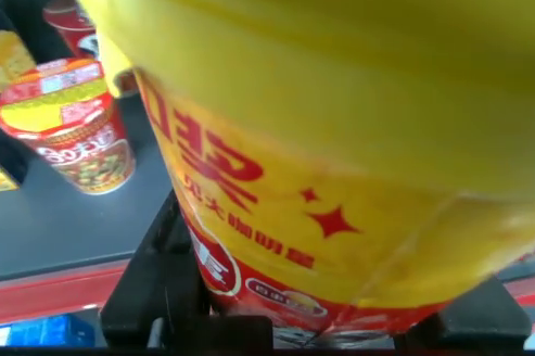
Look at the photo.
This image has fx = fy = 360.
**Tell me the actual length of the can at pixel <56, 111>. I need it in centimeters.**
close to 11.7 cm

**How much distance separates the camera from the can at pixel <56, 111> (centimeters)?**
Estimated at 27.1 cm.

